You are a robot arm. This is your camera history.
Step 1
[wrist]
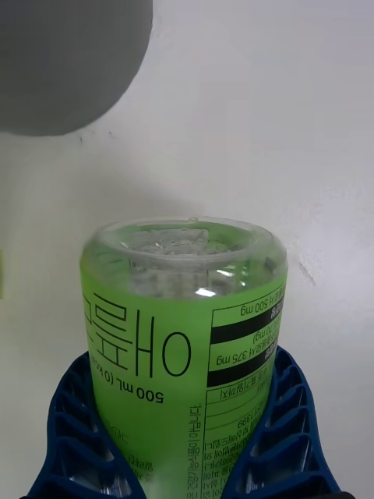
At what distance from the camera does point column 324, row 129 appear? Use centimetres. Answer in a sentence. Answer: I'd say 18.0 centimetres.
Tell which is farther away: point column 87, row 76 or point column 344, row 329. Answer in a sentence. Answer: Point column 344, row 329 is further.
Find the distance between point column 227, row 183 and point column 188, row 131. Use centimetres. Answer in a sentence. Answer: I'd say 4.1 centimetres.
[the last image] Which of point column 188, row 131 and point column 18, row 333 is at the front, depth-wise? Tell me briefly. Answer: Going with point column 188, row 131.
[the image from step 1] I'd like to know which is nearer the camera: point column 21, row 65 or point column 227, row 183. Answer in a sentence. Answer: The nearer one is point column 21, row 65.
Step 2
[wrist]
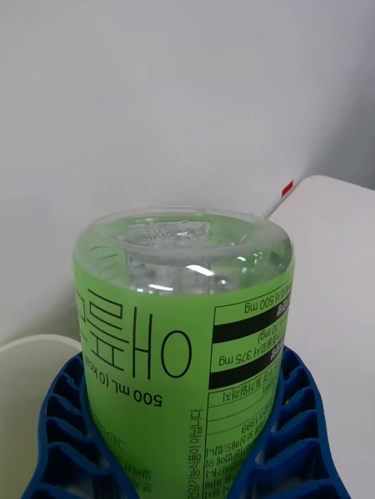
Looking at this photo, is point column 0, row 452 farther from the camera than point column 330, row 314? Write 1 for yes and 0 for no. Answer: 0
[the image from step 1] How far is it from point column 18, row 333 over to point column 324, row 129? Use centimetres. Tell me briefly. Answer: Approximately 25.1 centimetres.
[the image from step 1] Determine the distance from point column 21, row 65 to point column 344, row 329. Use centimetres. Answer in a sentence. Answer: My estimate is 22.0 centimetres.
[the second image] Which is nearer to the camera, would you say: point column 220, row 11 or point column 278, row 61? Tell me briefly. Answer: Going with point column 220, row 11.
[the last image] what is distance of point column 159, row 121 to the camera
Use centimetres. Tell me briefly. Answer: Looks like 40.9 centimetres.
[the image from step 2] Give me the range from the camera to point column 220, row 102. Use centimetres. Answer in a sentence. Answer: Its depth is about 46.8 centimetres.
